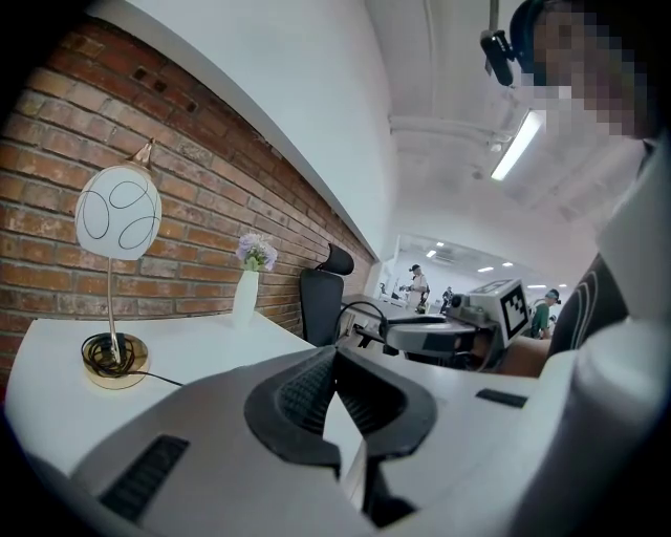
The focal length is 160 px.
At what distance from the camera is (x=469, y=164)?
67.59 inches

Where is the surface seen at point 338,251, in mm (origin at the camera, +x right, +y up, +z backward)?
(16, 110, -994)

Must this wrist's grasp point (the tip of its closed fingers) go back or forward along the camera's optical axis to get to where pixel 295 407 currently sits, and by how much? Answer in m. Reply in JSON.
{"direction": "back", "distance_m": 0.053}

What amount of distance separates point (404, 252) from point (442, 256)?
1.253 meters

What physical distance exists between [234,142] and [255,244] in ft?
1.256

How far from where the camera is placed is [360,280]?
97.62 inches

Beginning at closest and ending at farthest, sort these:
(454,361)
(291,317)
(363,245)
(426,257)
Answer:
(454,361)
(291,317)
(363,245)
(426,257)

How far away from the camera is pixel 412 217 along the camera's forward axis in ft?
9.444

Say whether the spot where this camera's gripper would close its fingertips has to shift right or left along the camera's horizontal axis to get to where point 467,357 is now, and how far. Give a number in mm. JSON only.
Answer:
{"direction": "right", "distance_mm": 154}

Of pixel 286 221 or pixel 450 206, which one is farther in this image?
pixel 450 206

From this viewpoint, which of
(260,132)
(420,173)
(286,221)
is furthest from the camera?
(420,173)

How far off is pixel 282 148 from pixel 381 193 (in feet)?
4.883

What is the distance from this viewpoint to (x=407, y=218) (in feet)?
9.562

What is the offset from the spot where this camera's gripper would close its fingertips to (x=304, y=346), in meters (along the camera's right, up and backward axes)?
(-0.121, -0.231, -0.427)

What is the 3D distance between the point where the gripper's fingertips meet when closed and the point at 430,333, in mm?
104

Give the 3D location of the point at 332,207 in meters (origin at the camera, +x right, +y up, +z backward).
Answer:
(-0.018, 0.414, -1.023)

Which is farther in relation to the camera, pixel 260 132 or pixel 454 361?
pixel 260 132

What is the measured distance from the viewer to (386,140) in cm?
144.7

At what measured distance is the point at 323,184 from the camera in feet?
2.401

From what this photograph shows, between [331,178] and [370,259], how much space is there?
6.975ft

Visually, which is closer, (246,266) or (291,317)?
(246,266)

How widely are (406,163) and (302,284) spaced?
2834 millimetres

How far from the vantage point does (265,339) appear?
1.631 feet

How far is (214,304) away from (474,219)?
12.766 feet

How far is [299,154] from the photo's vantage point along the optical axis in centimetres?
53.1

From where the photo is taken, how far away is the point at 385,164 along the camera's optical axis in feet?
5.304

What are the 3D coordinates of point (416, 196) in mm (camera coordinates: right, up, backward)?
(1649, 1466, -2857)
